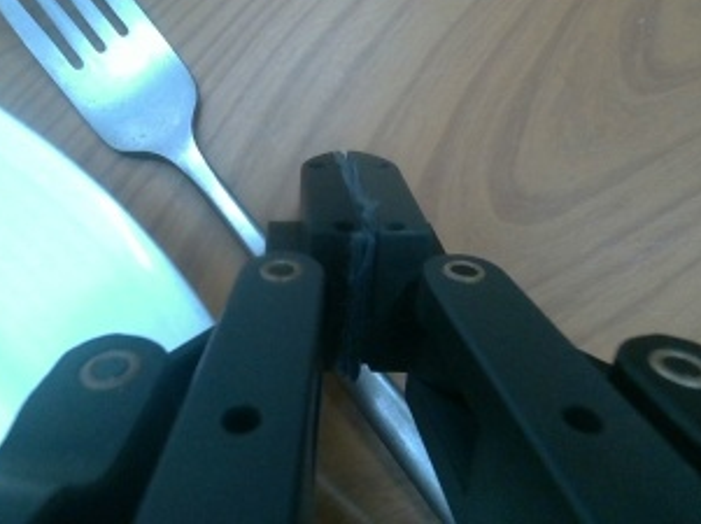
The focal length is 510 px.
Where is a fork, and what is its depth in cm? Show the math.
Position in the image: (119, 73)
Opposite edges: (94, 126), (179, 57)
Apparent size = √((179 - 94)² + (126 - 57)²) = 109 px
Real size ≈ 2.3 cm
Distance = focal length · real size / apparent size = 510 · 2.3 / 109 = 10.8 cm
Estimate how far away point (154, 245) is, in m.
0.077
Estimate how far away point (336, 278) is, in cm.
8.4
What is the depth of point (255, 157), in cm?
11.0
